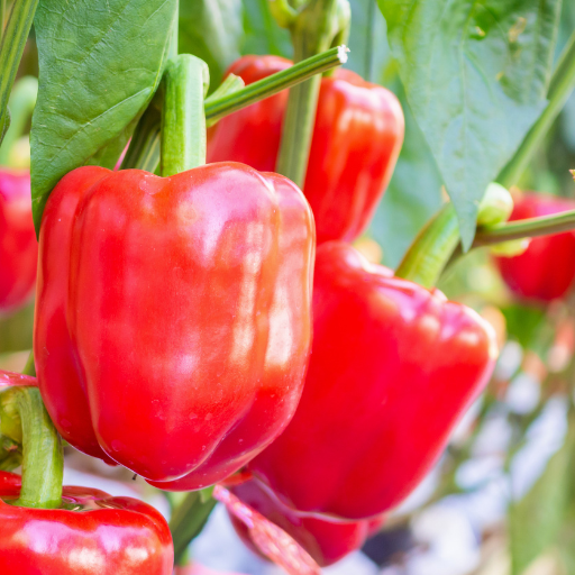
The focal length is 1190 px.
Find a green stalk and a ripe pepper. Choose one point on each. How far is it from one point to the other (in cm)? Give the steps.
Green stalk: at (274, 83), depth ≈ 35.2 cm
Ripe pepper: at (173, 316), depth ≈ 33.7 cm
Gap across the image ≈ 7.4 cm
Depth gap = 35.2 - 33.7 = 1.5 cm
Straight-line distance = √(gap across the image² + depth gap²) = √(7.4² + 1.5²) = 7.6 cm
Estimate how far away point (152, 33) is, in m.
0.353
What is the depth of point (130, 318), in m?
0.338
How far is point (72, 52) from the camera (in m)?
0.344
